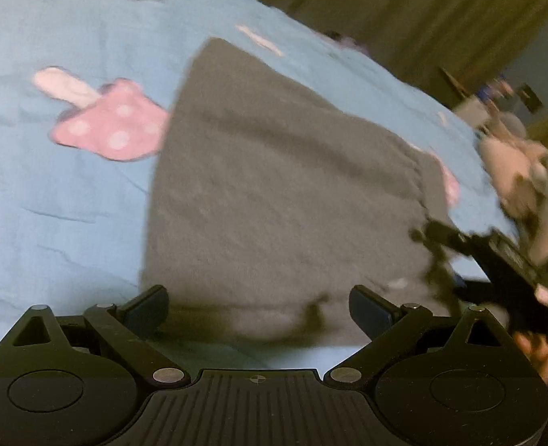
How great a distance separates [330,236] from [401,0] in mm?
1326

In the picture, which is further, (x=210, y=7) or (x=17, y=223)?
(x=210, y=7)

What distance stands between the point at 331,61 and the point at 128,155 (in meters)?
0.428

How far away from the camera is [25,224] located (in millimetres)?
150

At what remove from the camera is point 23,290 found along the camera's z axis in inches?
5.34

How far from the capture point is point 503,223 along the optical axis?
0.566 m

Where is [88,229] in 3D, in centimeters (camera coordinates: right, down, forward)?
(-12.5, 0.5, 17.6)

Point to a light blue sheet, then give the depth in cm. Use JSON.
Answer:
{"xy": [15, 191], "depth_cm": 15.1}

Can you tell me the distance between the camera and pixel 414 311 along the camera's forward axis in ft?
0.290

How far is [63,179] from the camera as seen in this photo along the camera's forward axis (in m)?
0.178

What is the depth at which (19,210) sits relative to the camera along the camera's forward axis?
0.491 ft

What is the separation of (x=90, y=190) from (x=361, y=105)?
0.411m

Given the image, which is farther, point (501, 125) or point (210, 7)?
point (501, 125)

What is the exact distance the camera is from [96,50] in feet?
0.782

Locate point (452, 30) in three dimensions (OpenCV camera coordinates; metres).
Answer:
(0.882, -0.915, 1.040)

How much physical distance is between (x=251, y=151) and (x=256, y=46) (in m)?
0.235

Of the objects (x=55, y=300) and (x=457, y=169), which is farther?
(x=457, y=169)

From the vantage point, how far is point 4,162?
0.496 feet
